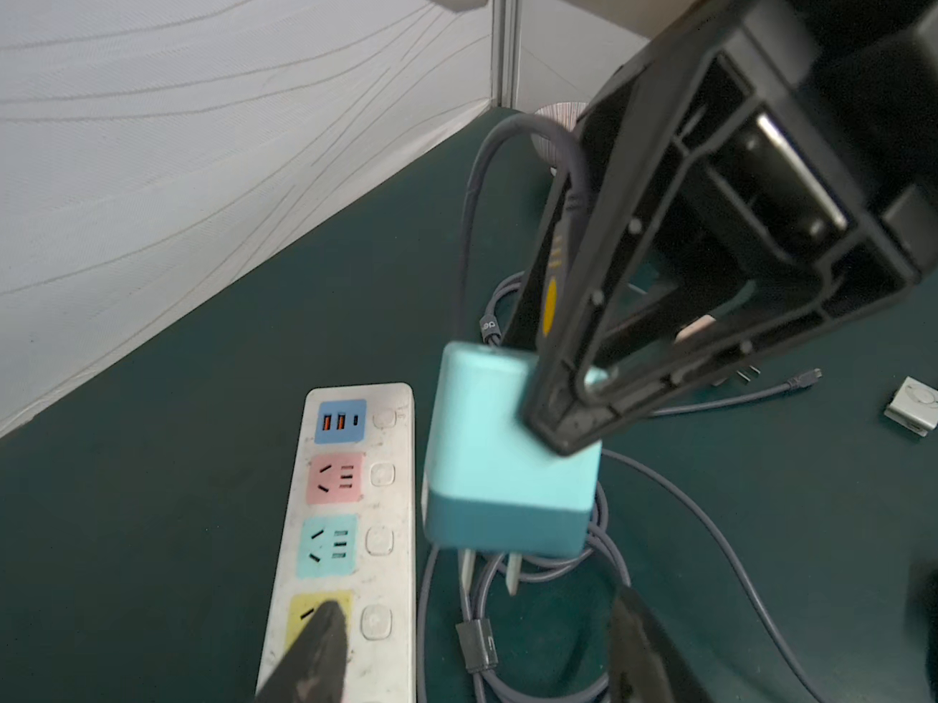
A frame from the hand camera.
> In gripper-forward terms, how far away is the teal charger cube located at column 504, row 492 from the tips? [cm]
1.7 centimeters.
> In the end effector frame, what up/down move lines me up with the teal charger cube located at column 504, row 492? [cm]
Up: 1.8 centimeters.
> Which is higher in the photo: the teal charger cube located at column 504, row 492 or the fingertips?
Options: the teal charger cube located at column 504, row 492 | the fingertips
the teal charger cube located at column 504, row 492
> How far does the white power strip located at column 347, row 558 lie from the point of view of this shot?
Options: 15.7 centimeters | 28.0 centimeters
28.0 centimeters
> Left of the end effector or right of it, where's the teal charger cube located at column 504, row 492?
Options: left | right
right
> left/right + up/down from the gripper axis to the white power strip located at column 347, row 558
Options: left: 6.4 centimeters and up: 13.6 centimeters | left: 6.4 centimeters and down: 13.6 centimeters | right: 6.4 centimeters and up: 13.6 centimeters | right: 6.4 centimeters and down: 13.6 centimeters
left: 6.4 centimeters and down: 13.6 centimeters
